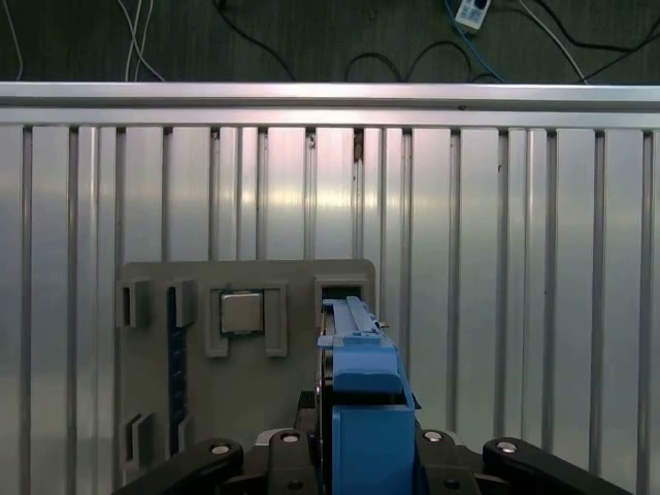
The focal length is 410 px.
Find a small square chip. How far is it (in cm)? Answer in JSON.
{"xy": [242, 312], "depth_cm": 32.3}
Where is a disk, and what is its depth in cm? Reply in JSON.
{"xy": [361, 414], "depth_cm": 10.7}
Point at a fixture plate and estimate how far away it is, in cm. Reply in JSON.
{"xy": [145, 414], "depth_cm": 33.3}
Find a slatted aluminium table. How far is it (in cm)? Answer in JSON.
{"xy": [516, 259], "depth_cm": 33.8}
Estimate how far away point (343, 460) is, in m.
0.106
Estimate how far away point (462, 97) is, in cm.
33.6
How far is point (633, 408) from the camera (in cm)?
33.6
